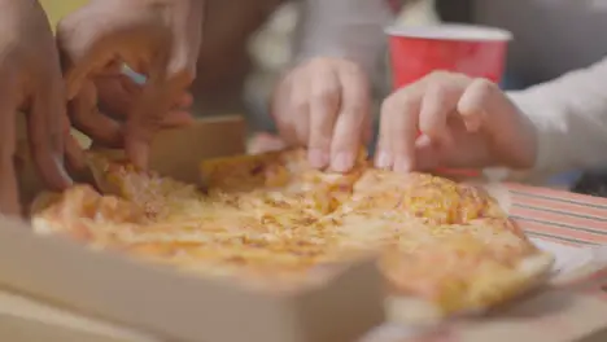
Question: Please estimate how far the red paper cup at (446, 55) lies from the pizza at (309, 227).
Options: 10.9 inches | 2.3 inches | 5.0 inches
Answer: 10.9 inches

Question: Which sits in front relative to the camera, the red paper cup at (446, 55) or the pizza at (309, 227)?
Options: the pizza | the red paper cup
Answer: the pizza

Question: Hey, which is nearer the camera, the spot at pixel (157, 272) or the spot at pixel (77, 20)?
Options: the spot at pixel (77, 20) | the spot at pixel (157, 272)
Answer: the spot at pixel (157, 272)

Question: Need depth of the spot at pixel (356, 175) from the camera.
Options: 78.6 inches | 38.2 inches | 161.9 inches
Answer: 38.2 inches

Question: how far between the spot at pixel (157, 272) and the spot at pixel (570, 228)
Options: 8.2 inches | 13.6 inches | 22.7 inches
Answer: 13.6 inches

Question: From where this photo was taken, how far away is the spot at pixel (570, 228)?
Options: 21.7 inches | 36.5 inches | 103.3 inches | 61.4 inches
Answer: 36.5 inches

